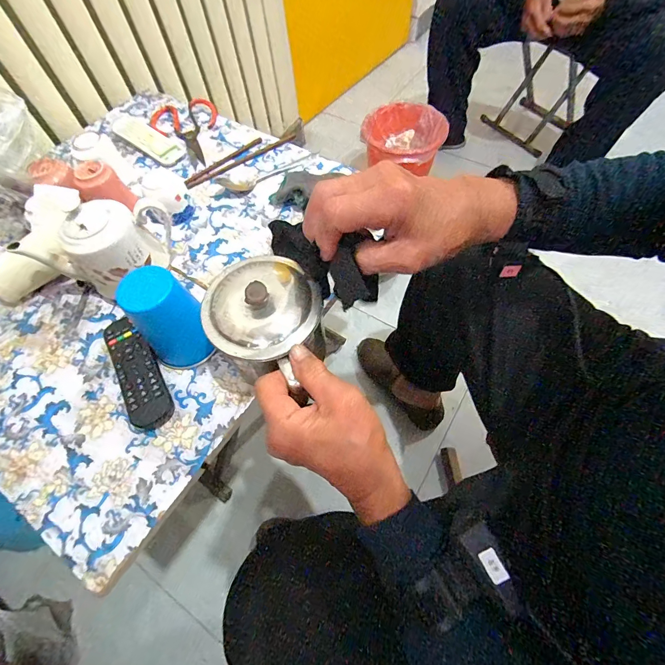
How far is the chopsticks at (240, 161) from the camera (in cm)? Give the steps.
Edge pixels: (186, 186), (296, 136)
True span across the line of sight ≈ 20.0 cm
Span in pixels = √((296 − 186)² + (186 − 136)²) = 121 px
Focal length ≈ 350 px
Distance from the camera = focal length × true span / span in pixels = 350 × 20.0 / 121 = 57.9 cm
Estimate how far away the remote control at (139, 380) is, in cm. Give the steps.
Edge pixels: (120, 319), (157, 428)
True span across the line of sight ≈ 13.2 cm
Span in pixels = √((157 − 120)² + (428 − 319)²) = 115 px
Distance from the camera = focal length × true span / span in pixels = 350 × 13.2 / 115 = 40.2 cm
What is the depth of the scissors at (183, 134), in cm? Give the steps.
Edge pixels: (149, 120), (205, 162)
True span across the line of sight ≈ 12.4 cm
Span in pixels = √((205 − 149)² + (162 − 120)²) = 70 px
Distance from the camera = focal length × true span / span in pixels = 350 × 12.4 / 70 = 62.0 cm
